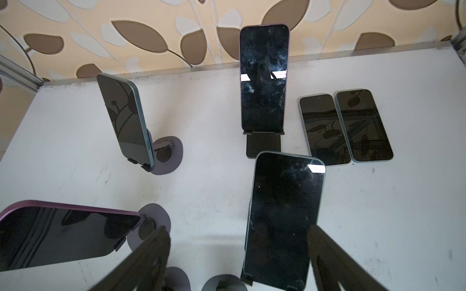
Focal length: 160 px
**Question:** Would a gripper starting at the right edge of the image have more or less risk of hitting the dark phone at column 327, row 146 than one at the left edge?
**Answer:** more

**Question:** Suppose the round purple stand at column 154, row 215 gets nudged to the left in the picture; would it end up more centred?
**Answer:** no

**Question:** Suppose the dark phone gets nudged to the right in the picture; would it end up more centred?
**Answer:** no

